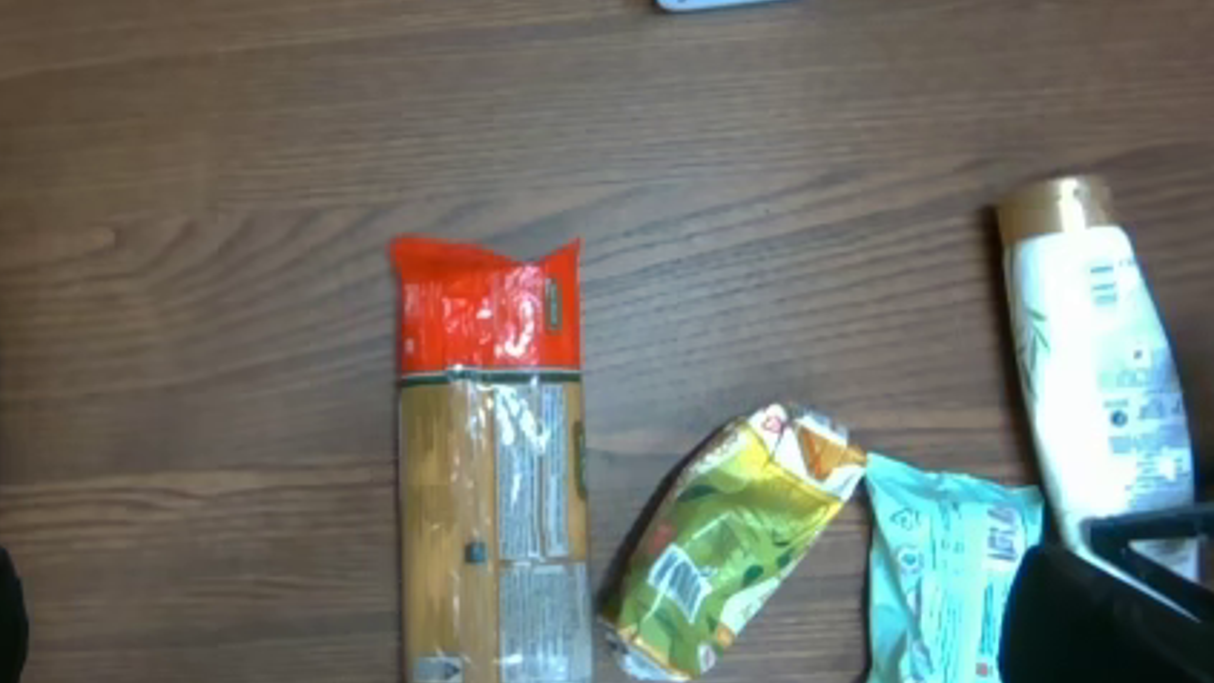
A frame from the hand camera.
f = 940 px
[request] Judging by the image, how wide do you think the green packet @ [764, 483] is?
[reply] 6.0 cm.
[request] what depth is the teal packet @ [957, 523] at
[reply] 41.3 cm.
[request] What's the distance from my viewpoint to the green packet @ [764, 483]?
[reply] 40.5 cm.
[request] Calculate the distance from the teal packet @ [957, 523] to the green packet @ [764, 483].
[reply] 9.1 cm.
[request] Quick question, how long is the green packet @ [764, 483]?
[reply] 13.5 cm.
